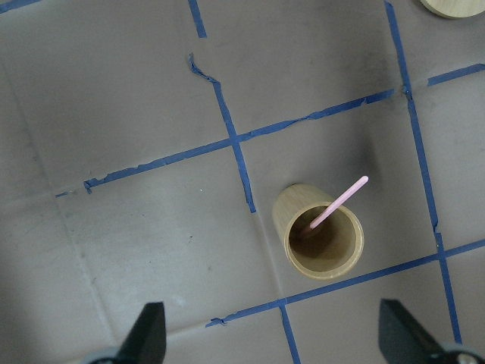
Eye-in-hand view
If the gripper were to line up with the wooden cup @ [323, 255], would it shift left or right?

Right, that's it.

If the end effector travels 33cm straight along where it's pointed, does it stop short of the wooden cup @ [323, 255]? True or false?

false

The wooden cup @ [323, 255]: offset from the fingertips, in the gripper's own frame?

Go 7.9cm right, 5.0cm down and 24.1cm forward.

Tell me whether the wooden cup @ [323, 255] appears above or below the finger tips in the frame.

In the frame, the wooden cup @ [323, 255] is above the finger tips.

